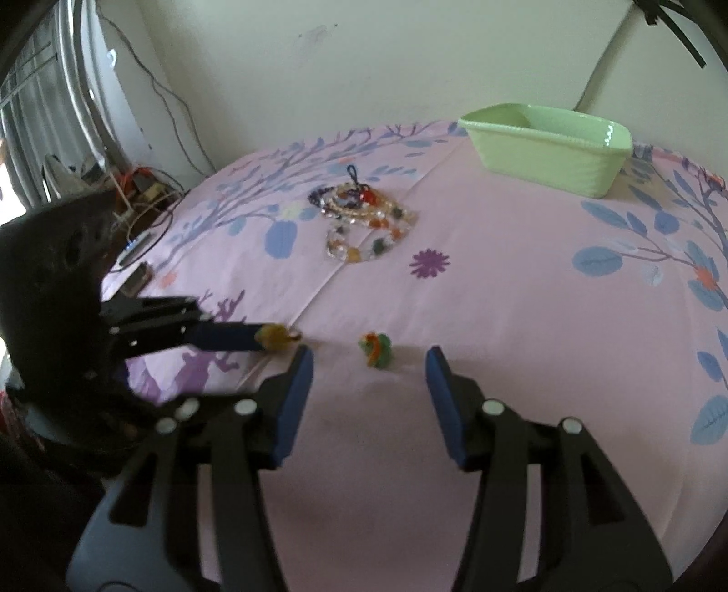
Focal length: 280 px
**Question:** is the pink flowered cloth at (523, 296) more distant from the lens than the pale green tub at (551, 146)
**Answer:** No.

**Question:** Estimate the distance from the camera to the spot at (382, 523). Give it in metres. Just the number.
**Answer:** 0.083

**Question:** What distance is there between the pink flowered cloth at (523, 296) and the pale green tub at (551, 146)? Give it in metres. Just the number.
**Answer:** 0.140

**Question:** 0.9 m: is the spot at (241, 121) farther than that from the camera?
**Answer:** No.

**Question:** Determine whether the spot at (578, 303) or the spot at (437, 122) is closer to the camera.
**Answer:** spot at (578, 303)

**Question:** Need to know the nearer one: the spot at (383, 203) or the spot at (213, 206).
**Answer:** spot at (383, 203)

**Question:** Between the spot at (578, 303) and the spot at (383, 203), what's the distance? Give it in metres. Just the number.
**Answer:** 0.176

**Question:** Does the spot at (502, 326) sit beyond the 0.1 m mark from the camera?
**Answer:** Yes.

